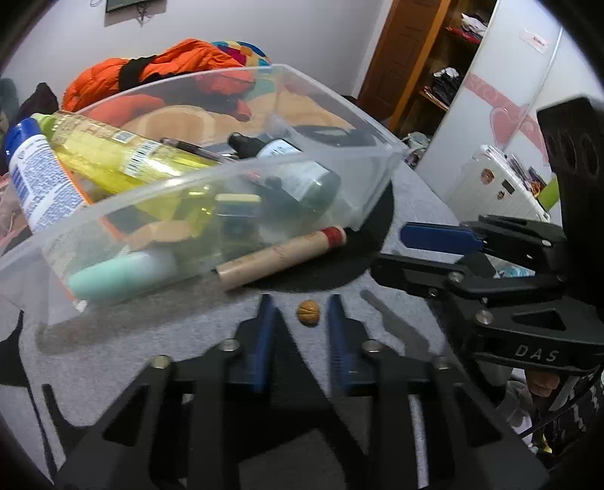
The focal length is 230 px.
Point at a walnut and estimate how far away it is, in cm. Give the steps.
Location: (308, 312)
Edge pixels: (295, 313), (320, 313)
Size in the image = 320 - 295 = 25 px
Actual size ~ 1.3 cm
Distance from the camera = focal length * actual size / size in the image = 230 * 1.3 / 25 = 12.0 cm
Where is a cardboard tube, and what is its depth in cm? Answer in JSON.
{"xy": [283, 256], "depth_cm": 12.9}
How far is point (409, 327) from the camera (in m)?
0.14
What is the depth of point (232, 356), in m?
0.07
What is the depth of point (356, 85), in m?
2.00
